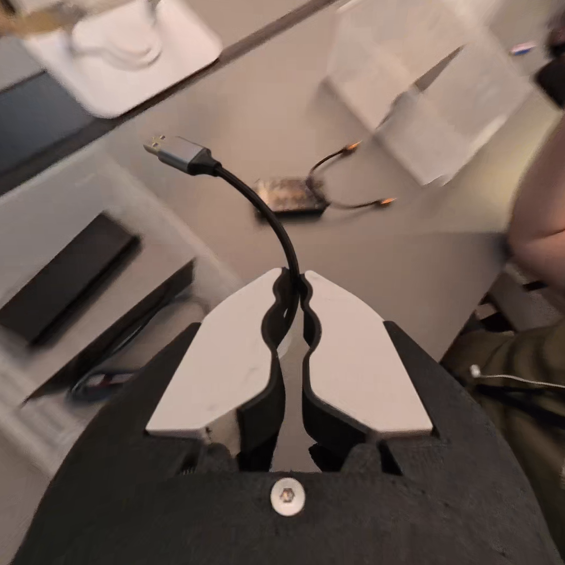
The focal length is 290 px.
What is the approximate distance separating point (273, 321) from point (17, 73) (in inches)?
21.73

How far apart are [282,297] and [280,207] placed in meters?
0.334

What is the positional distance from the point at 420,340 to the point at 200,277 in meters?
0.344

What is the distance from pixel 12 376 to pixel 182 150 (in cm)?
31.5

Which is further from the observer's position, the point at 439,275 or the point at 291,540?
the point at 439,275

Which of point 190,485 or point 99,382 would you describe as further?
point 99,382

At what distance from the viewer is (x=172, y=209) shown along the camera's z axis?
0.416m

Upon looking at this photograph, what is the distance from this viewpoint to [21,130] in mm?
400

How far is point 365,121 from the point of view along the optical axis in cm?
52.4

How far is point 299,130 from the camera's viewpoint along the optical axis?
491 mm

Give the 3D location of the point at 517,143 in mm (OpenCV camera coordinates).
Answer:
(493, -290, 599)

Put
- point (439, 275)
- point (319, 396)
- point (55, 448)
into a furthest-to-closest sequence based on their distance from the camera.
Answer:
point (439, 275) → point (55, 448) → point (319, 396)

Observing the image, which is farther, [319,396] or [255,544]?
[319,396]

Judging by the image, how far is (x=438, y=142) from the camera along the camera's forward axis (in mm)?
447

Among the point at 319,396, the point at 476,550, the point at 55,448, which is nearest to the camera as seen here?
the point at 476,550

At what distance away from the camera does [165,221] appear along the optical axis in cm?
41.0

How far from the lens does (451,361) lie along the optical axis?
53.5cm

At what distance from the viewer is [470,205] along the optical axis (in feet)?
1.747

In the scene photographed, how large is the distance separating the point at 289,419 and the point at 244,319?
0.330 m

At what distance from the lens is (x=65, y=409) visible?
1.076ft

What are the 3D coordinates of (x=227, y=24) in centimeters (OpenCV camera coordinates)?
(-8.9, -42.8, 50.9)

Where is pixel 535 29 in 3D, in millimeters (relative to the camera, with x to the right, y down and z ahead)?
(653, -651, 747)

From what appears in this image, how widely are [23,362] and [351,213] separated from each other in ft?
1.538
